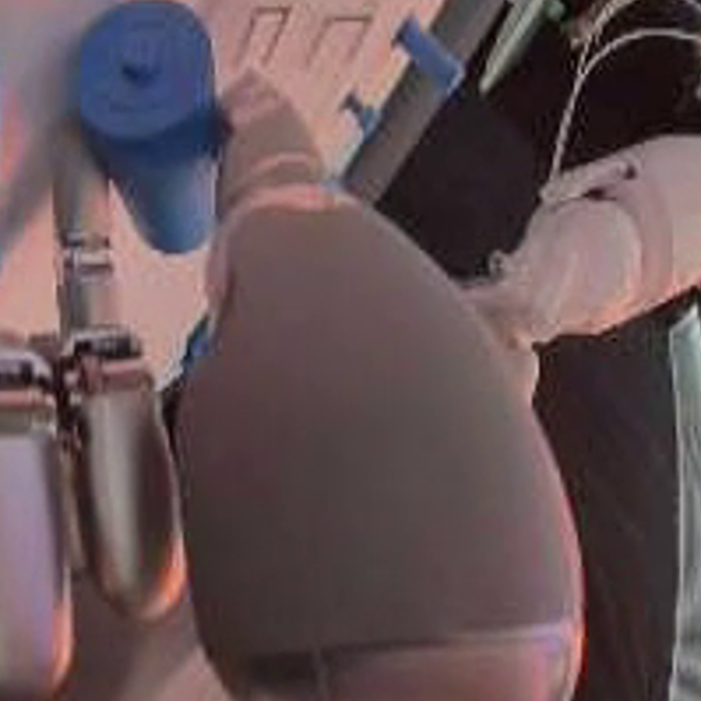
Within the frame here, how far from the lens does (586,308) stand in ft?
1.265

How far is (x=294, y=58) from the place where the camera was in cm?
15.1

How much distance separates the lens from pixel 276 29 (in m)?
0.133

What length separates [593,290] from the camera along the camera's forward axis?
0.381 metres

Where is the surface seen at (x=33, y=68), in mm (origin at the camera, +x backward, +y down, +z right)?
(-80, -50, -67)

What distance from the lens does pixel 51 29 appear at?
77 millimetres

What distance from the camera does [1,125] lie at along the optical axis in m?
0.081

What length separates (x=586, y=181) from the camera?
0.412 metres

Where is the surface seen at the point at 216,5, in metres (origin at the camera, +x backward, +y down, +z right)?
(-0.121, -0.082, -0.035)

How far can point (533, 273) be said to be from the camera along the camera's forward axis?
0.398 meters

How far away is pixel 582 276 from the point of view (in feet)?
1.256

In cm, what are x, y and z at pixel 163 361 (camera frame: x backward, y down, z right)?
(-31.2, 0.7, -12.8)
